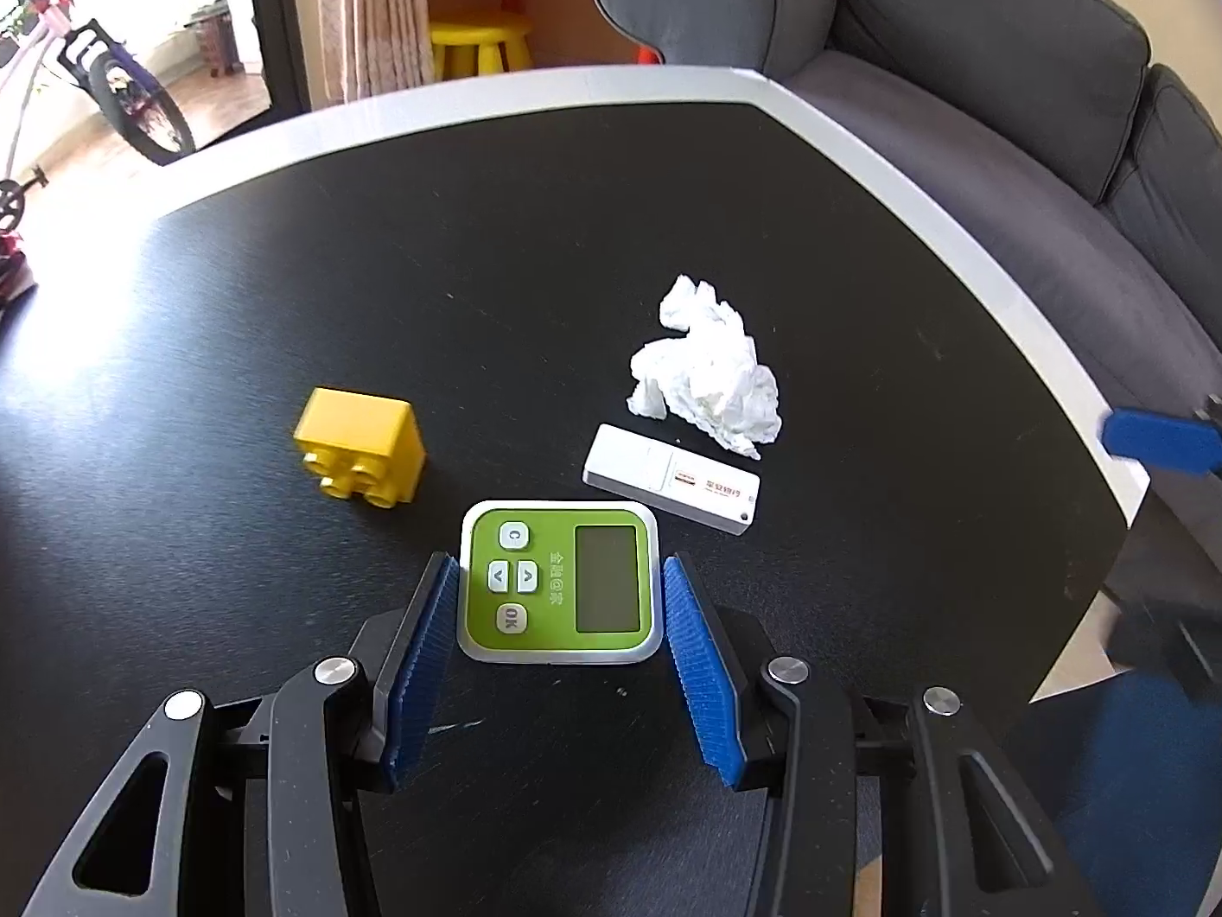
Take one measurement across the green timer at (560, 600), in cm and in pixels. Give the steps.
Actual size ≈ 3.8 cm
Edges: (560, 501), (560, 663)
Apparent size = 663 − 501 = 162 px
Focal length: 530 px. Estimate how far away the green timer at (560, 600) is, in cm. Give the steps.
Distance = focal length × actual size / apparent size = 530 × 3.8 / 162 = 12.4 cm
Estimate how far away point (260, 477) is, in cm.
17.0
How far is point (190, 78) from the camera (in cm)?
160.9
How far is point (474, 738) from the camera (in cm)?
13.1
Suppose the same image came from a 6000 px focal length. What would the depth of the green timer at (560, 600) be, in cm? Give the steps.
Distance = focal length × actual size / apparent size = 6000 × 3.8 / 162 = 140.7 cm
